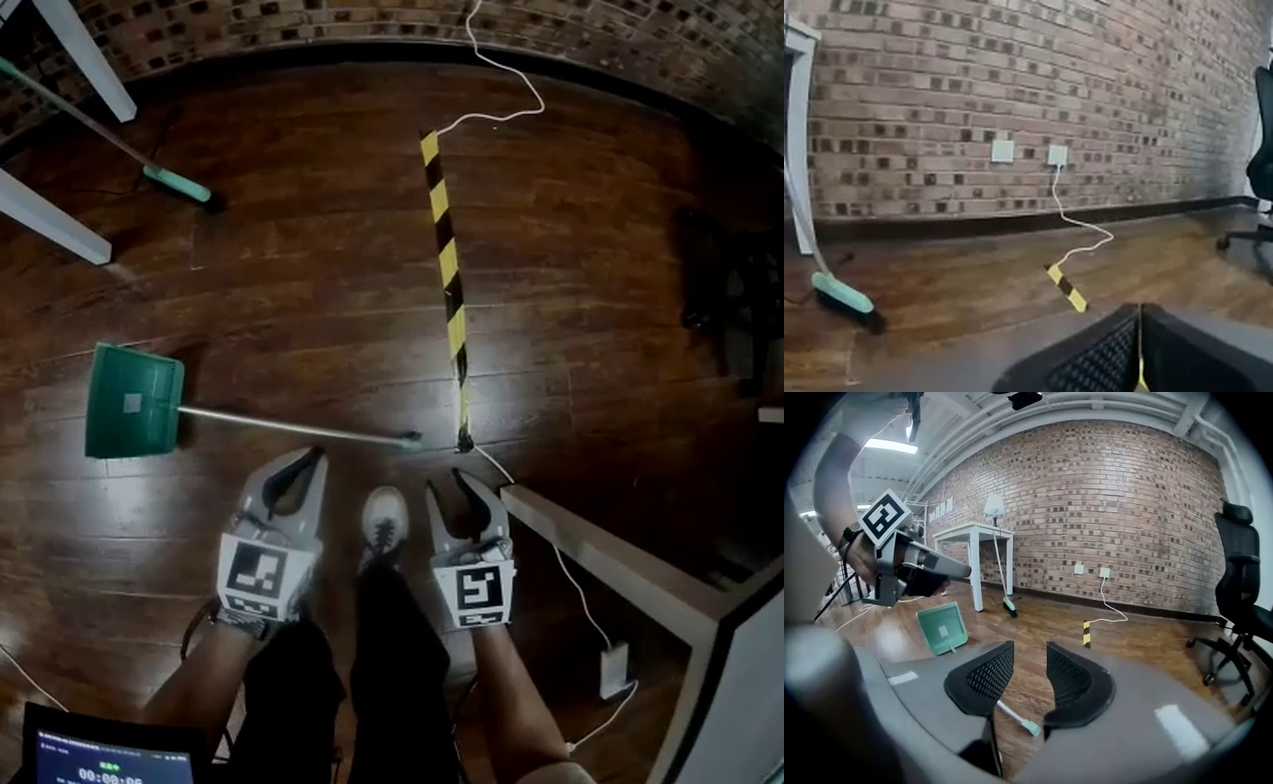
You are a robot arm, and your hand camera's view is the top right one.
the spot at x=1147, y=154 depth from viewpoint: 1.42 meters
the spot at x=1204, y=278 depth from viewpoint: 0.88 meters
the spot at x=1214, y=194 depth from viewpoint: 1.77 meters
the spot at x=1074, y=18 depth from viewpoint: 1.06 meters
